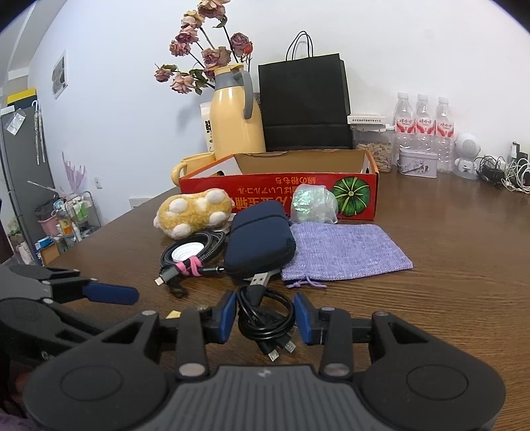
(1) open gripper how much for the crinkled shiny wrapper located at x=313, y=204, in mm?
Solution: About 59 mm.
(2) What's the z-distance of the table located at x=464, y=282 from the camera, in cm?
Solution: About 19.3 cm.
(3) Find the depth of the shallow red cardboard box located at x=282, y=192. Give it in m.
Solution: About 0.362 m.
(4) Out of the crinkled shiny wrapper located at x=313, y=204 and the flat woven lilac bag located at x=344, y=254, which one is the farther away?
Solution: The crinkled shiny wrapper.
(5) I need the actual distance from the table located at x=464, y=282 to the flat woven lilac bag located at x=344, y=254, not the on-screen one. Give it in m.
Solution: About 0.141 m.
